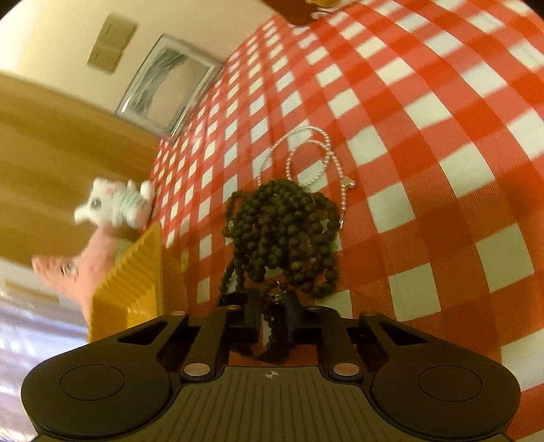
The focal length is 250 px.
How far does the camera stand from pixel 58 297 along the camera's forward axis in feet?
1.987

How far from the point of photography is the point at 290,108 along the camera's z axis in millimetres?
250

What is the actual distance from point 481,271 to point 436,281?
0.086 feet

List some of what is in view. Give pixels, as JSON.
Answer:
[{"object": "dark bead strand", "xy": [283, 231]}, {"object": "pale chain", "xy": [305, 160]}]

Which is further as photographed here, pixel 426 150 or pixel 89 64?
pixel 89 64

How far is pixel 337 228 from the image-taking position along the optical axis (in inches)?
6.56

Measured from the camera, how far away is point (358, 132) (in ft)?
0.576

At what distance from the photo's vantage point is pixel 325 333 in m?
0.076

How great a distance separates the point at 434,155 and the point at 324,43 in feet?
0.719

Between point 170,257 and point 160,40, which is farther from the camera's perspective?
point 160,40

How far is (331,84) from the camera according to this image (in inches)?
8.32

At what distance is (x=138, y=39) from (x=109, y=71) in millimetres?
133

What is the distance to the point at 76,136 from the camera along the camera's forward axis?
49.8 centimetres

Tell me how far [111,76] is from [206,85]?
306mm

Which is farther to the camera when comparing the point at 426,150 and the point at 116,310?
the point at 116,310

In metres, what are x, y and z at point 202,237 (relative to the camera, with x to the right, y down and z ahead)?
(-0.086, 0.003, 0.311)

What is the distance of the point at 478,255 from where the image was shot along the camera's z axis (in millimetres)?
96

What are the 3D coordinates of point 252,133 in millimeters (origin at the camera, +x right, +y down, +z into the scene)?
(-23, -124, 292)
